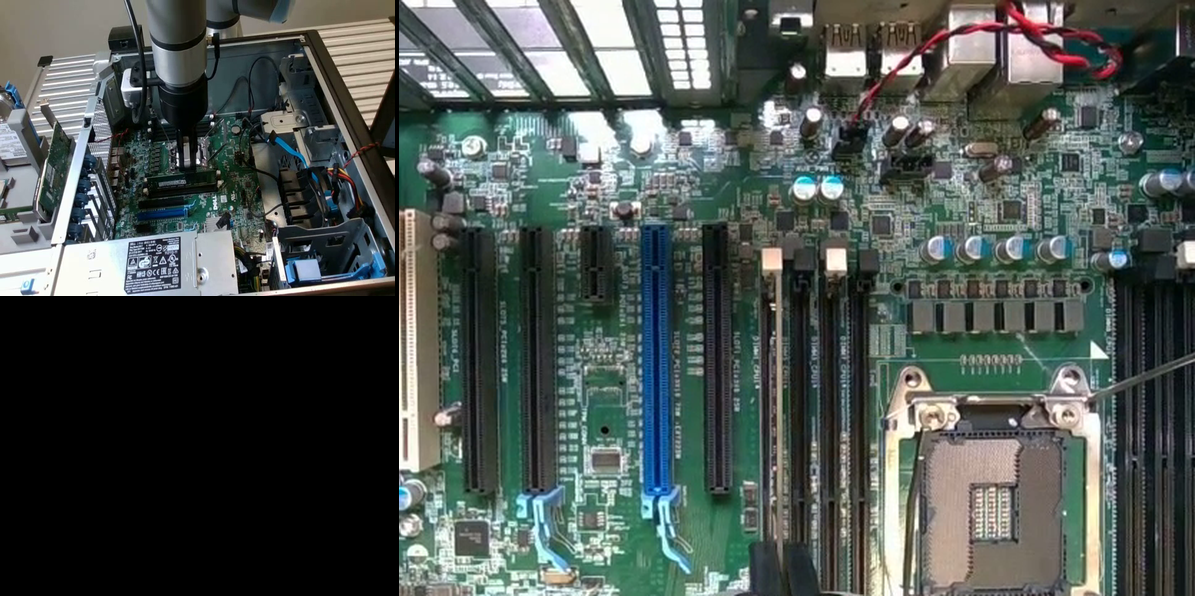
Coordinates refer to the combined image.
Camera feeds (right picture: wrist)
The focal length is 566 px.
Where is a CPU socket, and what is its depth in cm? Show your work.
Position in the image: (991, 508)
Edges: (883, 501), (1100, 501)
Size in pixels = 1100 − 883 = 217 px
Physical size ≈ 7.7 cm
Depth = focal length × physical size / size in pixels = 566 × 7.7 / 217 = 20.1 cm
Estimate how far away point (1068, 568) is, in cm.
19.7
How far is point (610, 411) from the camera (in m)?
0.20
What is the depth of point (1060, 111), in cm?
19.7
